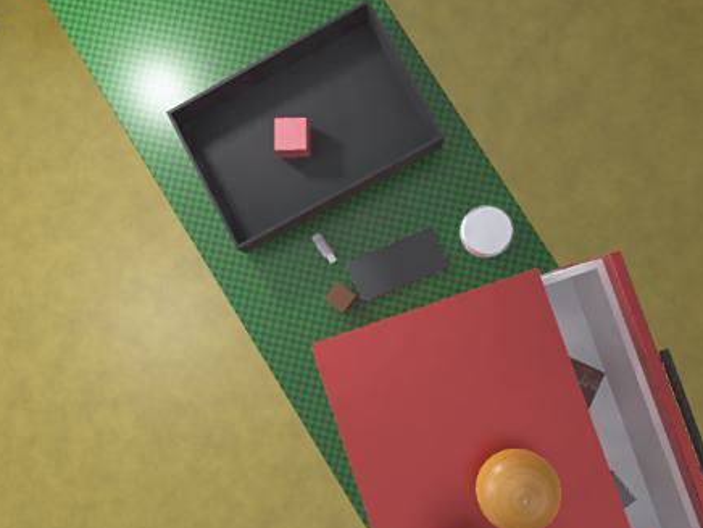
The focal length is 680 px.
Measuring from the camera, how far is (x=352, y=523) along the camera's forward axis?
6.660ft

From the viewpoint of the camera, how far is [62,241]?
2150 millimetres

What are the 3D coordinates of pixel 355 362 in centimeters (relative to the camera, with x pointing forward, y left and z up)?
(70.7, -0.4, -10.2)

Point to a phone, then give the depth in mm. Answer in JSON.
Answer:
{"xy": [397, 264], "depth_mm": 1160}

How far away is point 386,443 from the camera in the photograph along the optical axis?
69.8 centimetres

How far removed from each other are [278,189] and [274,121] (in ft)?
0.381

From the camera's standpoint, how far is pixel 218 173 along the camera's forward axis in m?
1.196

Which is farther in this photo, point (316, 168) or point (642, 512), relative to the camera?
point (316, 168)

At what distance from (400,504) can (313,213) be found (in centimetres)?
57.8

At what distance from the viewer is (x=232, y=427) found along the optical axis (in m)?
2.073

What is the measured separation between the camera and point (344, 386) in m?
0.705

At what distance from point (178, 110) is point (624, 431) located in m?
0.830

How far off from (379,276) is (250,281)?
224 millimetres

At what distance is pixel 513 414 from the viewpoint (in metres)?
0.694

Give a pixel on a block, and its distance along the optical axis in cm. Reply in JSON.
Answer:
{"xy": [292, 136], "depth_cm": 113.9}

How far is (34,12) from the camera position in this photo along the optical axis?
2215 millimetres

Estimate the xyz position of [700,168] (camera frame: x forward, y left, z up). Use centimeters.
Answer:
(205.7, -102.2, 27.8)
